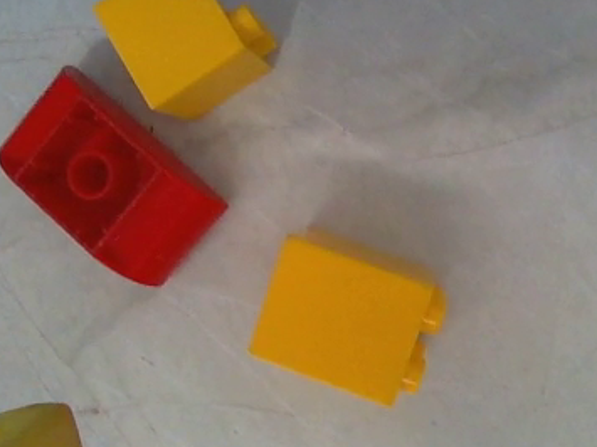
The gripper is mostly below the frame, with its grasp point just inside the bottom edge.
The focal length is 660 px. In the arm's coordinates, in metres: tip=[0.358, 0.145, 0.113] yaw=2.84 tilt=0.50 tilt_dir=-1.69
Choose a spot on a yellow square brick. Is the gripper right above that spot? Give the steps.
Yellow square brick: pixel (347, 320)
Spot straight below the gripper: (377, 343)
Error right in the image ≈ -0.008 m
Error up in the image ≈ 0.006 m
Image right, in the arm's axes = (cos(yaw), sin(yaw)) = (cos(2.84), sin(2.84)) = (-0.955, 0.297)
Image up, in the arm's axes = (-sin(yaw), cos(yaw)) = (-0.297, -0.955)
Move = error right × image right + error up × image up = -0.008 × (-0.955, 0.297) + 0.006 × (-0.297, -0.955) = (0.006, -0.008) m
New position = tip + move = (0.358, 0.145) + (0.006, -0.008) = (0.364, 0.137) m
Distance to move = √(0.006² + (-0.008)²) = 0.010 m
Lined up (within 0.02 m)? 0.010 < 0.02, so yes
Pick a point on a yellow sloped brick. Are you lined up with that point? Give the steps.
Yellow sloped brick: pixel (182, 44)
Spot straight below the gripper: (377, 343)
Error right in the image ≈ -0.047 m
Error up in the image ≈ 0.074 m
Image right, in the arm's axes = (cos(yaw), sin(yaw)) = (cos(2.84), sin(2.84)) = (-0.955, 0.297)
Image up, in the arm's axes = (-sin(yaw), cos(yaw)) = (-0.297, -0.955)
Move = error right × image right + error up × image up = -0.047 × (-0.955, 0.297) + 0.074 × (-0.297, -0.955) = (0.023, -0.085) m
New position = tip + move = (0.358, 0.145) + (0.023, -0.085) = (0.381, 0.060) m
Distance to move = √(0.023² + (-0.085)²) = 0.088 m
Lined up (within 0.02 m)? 0.088 ≥ 0.02, so no
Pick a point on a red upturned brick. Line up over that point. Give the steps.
Red upturned brick: pixel (113, 195)
Spot straight below the gripper: (377, 343)
Error right in the image ≈ -0.072 m
Error up in the image ≈ 0.037 m
Image right, in the arm's axes = (cos(yaw), sin(yaw)) = (cos(2.84), sin(2.84)) = (-0.955, 0.297)
Image up, in the arm's axes = (-sin(yaw), cos(yaw)) = (-0.297, -0.955)
Move = error right × image right + error up × image up = -0.072 × (-0.955, 0.297) + 0.037 × (-0.297, -0.955) = (0.058, -0.057) m
New position = tip + move = (0.358, 0.145) + (0.058, -0.057) = (0.416, 0.088) m
Distance to move = √(0.058² + (-0.057)²) = 0.081 m
Lined up to begin with (within 0.02 m)? 0.081 ≥ 0.02, so no
